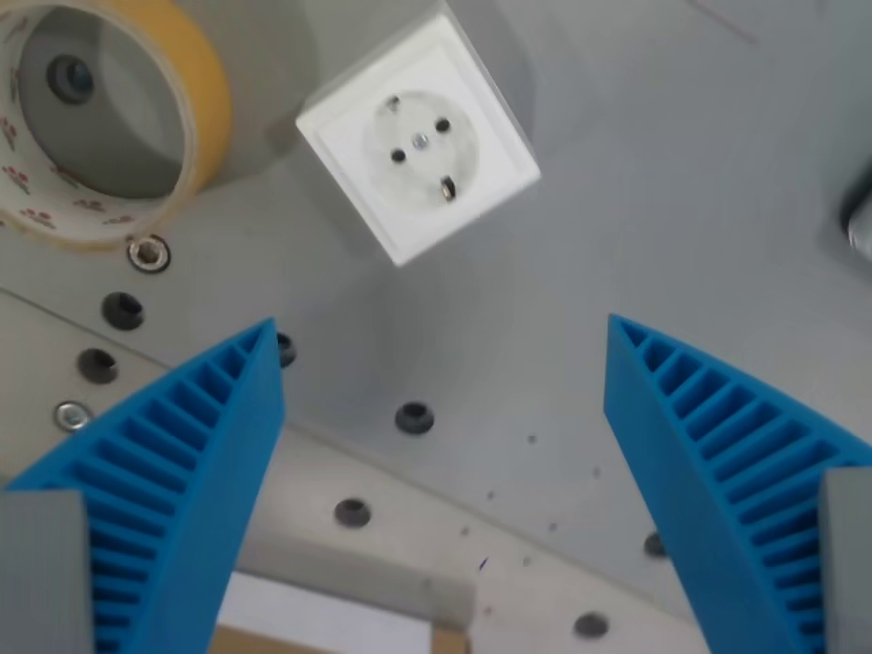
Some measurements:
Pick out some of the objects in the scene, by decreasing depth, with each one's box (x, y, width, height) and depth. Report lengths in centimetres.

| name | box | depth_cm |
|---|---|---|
| yellow tape roll | [0, 0, 232, 249] | 30.3 |
| white power socket | [297, 7, 244, 259] | 29.5 |

